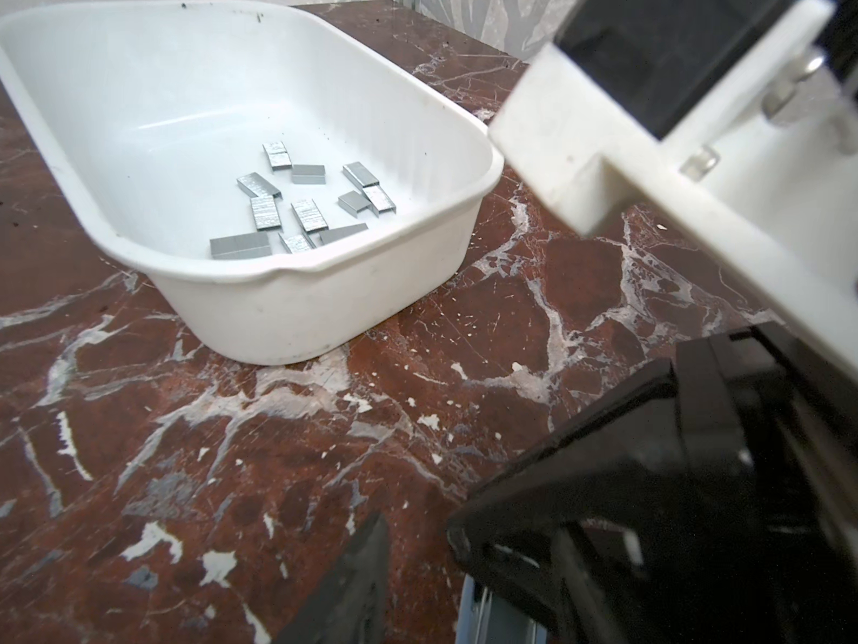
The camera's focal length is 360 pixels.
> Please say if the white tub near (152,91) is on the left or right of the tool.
Left.
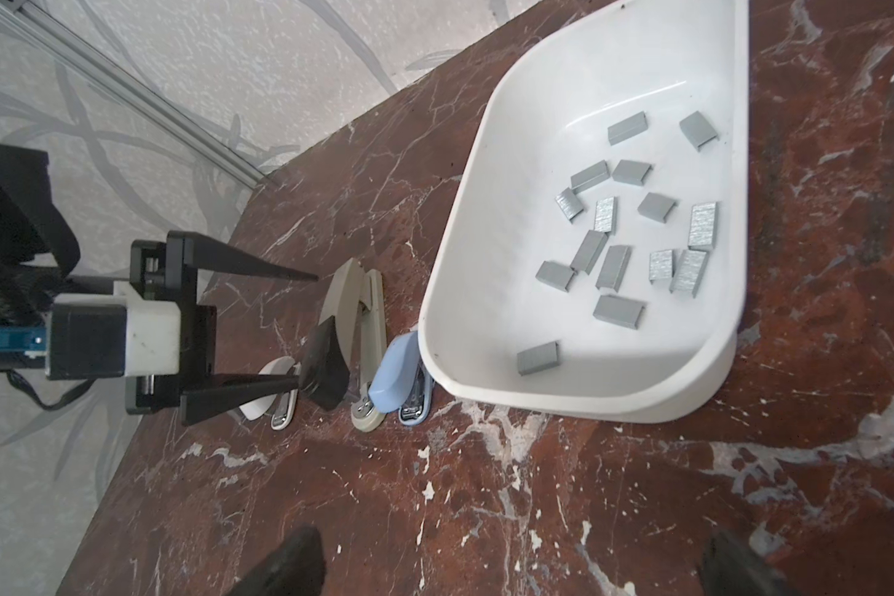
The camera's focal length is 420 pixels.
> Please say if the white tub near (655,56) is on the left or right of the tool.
Right.
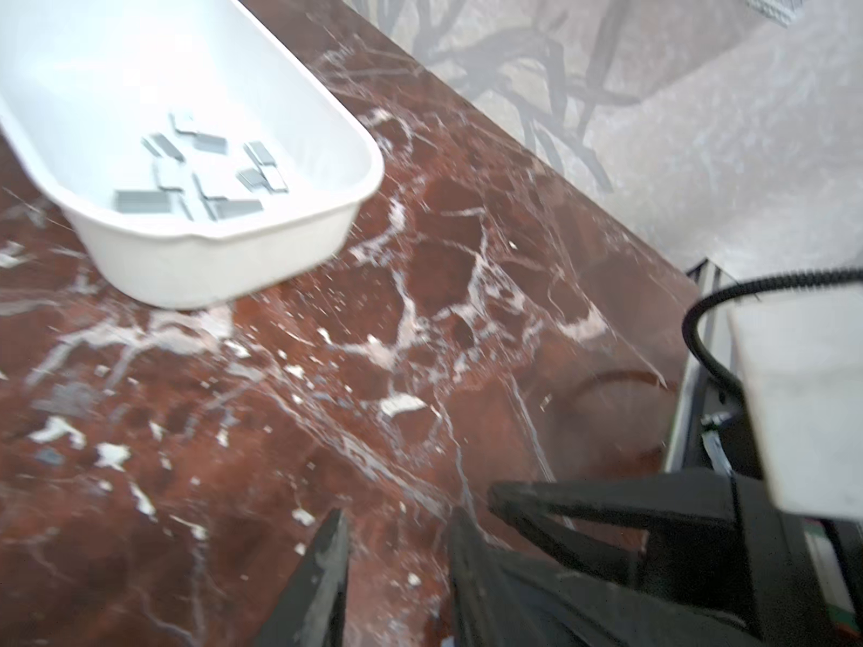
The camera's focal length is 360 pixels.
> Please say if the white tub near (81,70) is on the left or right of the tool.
Left.
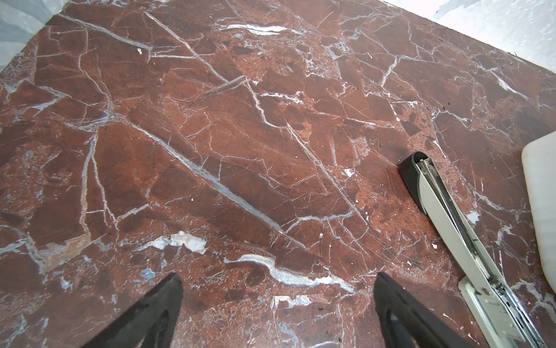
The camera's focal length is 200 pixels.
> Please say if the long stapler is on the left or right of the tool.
Right.
